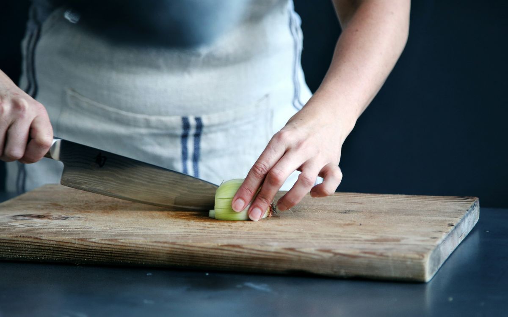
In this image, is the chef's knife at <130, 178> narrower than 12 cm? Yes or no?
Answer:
Yes
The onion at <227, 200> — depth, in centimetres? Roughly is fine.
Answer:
101 cm
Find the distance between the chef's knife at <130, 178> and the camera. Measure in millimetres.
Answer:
1076 mm
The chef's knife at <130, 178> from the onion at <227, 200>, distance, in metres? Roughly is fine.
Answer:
0.14 m
